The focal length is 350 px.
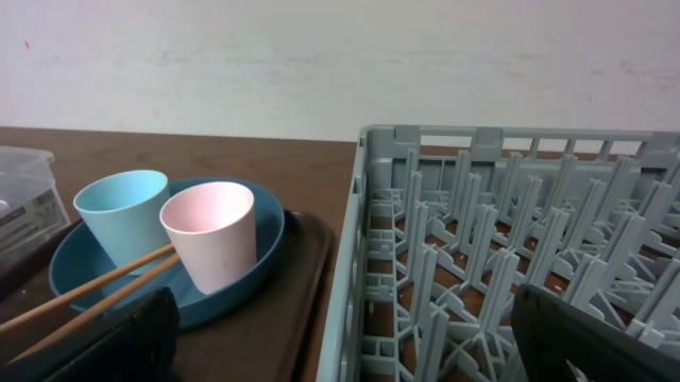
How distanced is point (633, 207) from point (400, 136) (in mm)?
285

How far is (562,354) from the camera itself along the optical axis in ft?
0.252

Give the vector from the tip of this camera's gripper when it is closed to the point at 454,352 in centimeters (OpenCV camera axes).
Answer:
(8.1, 7.8, 14.2)

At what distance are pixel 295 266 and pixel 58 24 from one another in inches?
24.01

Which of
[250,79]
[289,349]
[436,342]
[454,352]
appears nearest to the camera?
[436,342]

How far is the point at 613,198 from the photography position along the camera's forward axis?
366 millimetres

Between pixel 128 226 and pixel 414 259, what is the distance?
249 millimetres

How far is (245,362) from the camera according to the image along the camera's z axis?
0.836ft

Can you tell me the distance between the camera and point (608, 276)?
0.302 metres

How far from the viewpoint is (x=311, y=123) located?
597mm

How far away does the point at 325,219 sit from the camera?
1.353 feet

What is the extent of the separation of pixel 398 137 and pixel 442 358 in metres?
0.231

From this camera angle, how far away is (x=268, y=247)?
0.335m

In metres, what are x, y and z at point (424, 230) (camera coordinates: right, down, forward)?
(0.075, 0.036, 0.297)

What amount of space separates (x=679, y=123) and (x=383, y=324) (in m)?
0.553

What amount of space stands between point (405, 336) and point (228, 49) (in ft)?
1.646

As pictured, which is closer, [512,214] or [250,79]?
[512,214]

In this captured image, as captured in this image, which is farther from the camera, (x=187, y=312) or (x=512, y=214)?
(x=512, y=214)

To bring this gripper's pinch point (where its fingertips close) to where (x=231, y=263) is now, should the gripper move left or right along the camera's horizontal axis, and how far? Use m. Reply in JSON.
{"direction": "left", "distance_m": 0.084}

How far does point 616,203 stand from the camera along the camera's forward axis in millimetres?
380

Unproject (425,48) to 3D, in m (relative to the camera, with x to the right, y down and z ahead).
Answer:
(0.130, -0.208, 0.504)

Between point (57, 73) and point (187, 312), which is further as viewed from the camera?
point (57, 73)

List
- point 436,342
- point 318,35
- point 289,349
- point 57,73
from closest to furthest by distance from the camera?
1. point 436,342
2. point 289,349
3. point 318,35
4. point 57,73

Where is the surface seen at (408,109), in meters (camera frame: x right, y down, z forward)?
(0.116, -0.129, 0.556)

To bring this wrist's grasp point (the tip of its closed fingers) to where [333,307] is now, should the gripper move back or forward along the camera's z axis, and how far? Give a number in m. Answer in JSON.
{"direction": "forward", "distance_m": 0.082}

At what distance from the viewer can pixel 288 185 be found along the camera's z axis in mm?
482

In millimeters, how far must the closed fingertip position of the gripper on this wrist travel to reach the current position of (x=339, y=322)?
80
